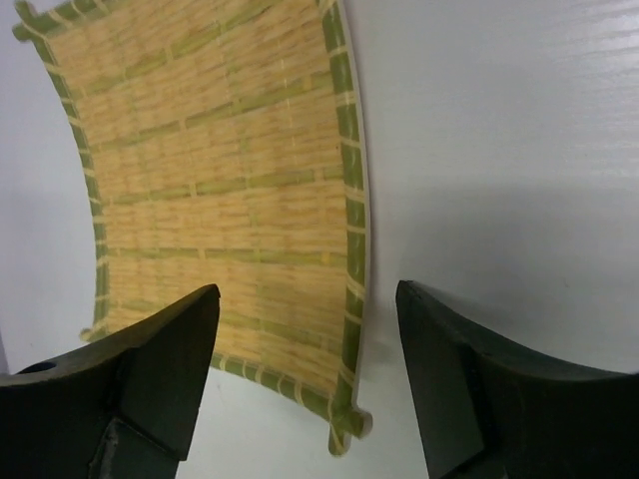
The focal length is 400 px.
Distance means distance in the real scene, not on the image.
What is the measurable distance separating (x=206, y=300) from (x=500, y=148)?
0.352 ft

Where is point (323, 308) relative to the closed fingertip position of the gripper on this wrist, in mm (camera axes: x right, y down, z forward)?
(6, 8, 10)

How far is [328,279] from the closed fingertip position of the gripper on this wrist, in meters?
0.012

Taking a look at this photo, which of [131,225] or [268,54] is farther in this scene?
[131,225]

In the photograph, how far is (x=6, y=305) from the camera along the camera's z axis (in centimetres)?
42.7

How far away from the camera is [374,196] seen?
0.145 m

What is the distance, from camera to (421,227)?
0.136 m

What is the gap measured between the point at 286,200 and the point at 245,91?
0.049 metres

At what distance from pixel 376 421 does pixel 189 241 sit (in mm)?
127

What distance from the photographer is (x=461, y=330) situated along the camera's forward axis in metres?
0.098

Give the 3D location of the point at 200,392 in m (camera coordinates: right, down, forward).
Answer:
(-0.040, 0.049, 0.128)

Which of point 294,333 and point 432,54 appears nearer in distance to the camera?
point 432,54

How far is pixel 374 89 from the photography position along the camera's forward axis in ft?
0.449

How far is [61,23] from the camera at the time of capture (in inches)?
8.81

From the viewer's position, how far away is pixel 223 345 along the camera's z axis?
207 mm

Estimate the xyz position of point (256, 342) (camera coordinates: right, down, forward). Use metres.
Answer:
(-0.032, 0.048, 0.190)

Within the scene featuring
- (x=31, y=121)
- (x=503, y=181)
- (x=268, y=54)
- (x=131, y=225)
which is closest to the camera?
(x=503, y=181)

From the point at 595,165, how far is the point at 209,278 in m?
0.169

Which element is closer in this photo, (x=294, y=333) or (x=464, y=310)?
(x=464, y=310)

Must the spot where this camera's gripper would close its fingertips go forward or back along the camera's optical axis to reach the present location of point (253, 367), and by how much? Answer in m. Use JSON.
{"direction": "forward", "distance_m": 0.044}

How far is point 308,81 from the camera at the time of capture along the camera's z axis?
0.146 m

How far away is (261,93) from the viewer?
0.529 ft

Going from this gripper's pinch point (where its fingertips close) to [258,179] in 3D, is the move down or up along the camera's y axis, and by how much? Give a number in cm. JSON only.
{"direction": "up", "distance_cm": 4.7}

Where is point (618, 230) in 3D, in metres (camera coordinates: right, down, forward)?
(0.079, -0.003, 0.104)

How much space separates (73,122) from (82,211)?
6.5 centimetres

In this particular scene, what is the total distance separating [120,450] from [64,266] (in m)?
0.295

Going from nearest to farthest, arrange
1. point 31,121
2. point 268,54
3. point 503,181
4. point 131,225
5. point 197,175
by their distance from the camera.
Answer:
point 503,181 < point 268,54 < point 197,175 < point 131,225 < point 31,121
